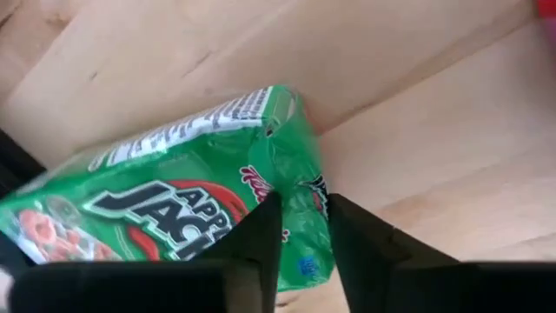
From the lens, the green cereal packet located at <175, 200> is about 11 centimeters away.
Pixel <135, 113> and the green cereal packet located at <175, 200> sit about 4 centimeters from each other.
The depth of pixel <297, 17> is 9 centimeters.
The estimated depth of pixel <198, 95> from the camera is 11 centimeters.
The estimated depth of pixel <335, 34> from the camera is 9 centimeters.
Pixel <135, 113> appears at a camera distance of 12 centimeters.
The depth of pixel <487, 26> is 9 centimeters.
